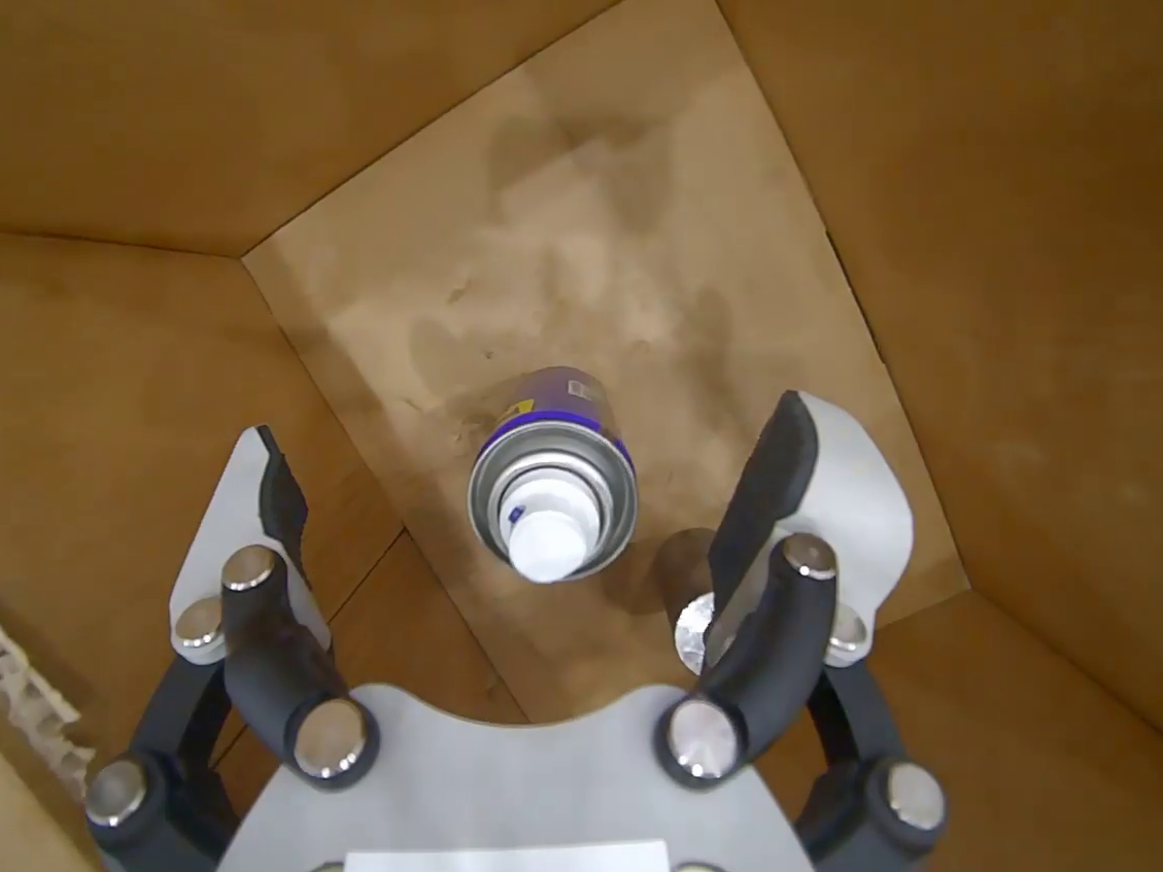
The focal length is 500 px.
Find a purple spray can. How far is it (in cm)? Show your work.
Location: (555, 462)
Edge pixels: (469, 514), (625, 445)
Apparent span = sqrt((625 - 469)**2 + (514 - 445)**2) = 171 px
True span ~ 4.2 cm
Depth = focal length * true span / apparent span = 500 * 4.2 / 171 = 12.3 cm
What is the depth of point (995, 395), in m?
0.139
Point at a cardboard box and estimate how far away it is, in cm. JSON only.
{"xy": [103, 91], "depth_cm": 10.1}
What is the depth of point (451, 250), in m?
0.211
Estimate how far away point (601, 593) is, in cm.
23.1
